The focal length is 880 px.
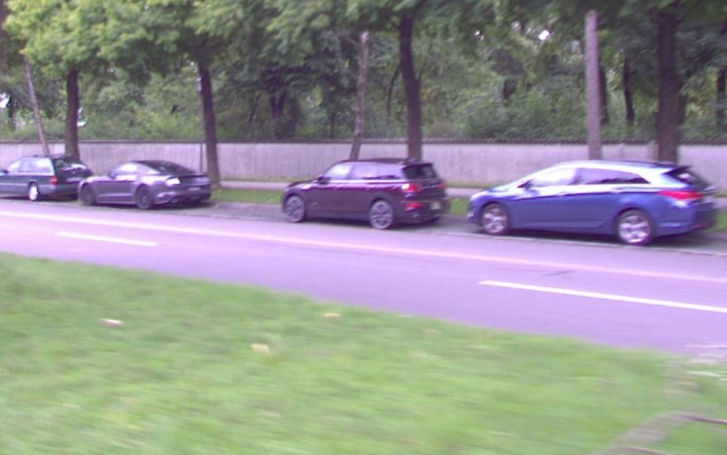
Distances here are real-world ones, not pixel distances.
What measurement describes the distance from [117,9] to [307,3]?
6.22m

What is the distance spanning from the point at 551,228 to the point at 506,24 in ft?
30.4

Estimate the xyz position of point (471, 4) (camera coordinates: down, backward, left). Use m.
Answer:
(-4.59, -18.41, -2.28)

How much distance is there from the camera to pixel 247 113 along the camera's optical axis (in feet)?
165

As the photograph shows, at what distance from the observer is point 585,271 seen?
12.2m

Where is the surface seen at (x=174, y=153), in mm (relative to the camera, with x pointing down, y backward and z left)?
(-3761, -45610, 9912)

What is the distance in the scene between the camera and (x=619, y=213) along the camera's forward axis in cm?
1592

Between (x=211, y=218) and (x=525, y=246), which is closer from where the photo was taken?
(x=525, y=246)

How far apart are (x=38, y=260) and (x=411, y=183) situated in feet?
31.6

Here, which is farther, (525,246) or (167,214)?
(167,214)

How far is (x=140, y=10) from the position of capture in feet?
77.4

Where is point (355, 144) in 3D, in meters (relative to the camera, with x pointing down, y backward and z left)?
(-3.59, -38.62, 0.37)

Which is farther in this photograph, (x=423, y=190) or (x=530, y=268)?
(x=423, y=190)

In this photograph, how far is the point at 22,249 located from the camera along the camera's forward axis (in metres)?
13.8

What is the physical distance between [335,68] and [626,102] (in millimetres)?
25892

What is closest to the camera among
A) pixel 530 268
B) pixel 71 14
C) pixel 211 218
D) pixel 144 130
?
pixel 530 268

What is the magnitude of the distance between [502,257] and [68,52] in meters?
16.4

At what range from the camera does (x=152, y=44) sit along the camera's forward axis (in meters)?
24.4

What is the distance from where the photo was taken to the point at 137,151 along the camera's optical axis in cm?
4745

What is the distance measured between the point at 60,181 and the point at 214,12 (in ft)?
30.0

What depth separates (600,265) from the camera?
42.3 feet

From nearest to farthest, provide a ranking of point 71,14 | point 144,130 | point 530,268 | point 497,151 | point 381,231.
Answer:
point 530,268 → point 381,231 → point 71,14 → point 497,151 → point 144,130

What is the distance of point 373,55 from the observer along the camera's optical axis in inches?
1584
